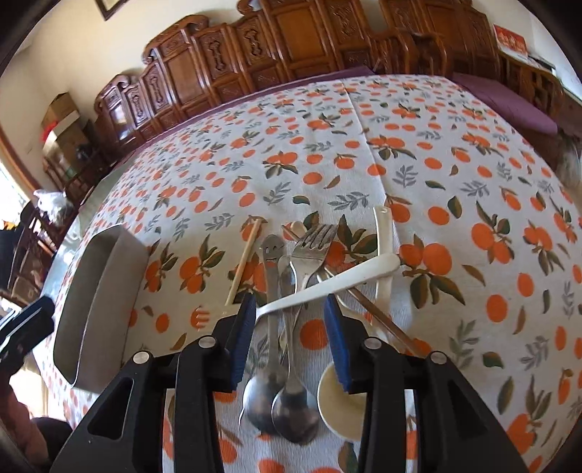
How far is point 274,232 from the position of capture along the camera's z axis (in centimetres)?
20.6

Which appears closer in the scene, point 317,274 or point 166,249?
point 317,274

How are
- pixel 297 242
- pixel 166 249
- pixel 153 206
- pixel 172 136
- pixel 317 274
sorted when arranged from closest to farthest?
1. pixel 317 274
2. pixel 297 242
3. pixel 166 249
4. pixel 153 206
5. pixel 172 136

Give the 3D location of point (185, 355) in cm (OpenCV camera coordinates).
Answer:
(-3.8, 4.0, 6.7)

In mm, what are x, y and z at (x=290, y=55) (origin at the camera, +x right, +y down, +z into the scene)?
(4, -966, 834)

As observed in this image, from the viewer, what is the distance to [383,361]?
67mm

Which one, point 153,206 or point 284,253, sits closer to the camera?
point 284,253

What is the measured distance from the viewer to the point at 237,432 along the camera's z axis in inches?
4.45

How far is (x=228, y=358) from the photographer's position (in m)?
0.071

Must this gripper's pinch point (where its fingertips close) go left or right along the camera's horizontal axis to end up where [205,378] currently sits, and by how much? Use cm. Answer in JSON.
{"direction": "left", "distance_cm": 2.8}

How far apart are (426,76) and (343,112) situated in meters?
0.352

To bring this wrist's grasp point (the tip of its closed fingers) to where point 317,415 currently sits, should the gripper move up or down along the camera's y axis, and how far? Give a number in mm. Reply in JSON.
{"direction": "down", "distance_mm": 69}

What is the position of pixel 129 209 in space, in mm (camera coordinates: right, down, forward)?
(-323, -72, 364)

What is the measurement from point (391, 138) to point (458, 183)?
0.354 ft

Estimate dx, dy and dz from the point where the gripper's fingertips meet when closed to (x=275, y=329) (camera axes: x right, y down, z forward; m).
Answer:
(-0.011, 0.024, 0.024)

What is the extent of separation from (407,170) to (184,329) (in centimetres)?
26.8

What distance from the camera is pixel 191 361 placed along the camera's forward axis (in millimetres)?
65

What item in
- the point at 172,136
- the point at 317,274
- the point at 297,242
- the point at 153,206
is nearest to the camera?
the point at 317,274

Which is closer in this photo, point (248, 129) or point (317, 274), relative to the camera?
point (317, 274)

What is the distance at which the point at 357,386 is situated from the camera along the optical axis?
0.062 m

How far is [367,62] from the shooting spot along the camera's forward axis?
788 millimetres

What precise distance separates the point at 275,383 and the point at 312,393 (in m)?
0.024

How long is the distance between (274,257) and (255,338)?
0.069 m

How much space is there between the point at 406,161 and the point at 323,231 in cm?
13.1

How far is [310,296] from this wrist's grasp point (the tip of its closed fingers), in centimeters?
1.9

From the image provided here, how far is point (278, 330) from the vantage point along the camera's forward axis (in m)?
0.152

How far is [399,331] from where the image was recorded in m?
0.121
